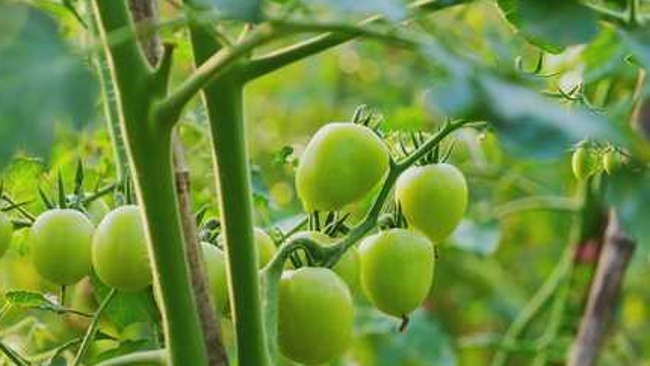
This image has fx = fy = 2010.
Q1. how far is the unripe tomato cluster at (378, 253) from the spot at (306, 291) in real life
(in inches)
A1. 2.4

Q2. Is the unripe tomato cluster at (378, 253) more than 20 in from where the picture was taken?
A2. Yes

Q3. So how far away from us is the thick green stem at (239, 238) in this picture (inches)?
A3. 34.1

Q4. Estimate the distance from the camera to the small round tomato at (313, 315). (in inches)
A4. 36.1

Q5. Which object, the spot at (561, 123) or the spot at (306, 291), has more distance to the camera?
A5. spot at (306, 291)

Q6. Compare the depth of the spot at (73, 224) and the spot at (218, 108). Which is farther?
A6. spot at (73, 224)

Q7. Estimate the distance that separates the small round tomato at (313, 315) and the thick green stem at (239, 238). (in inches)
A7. 2.7

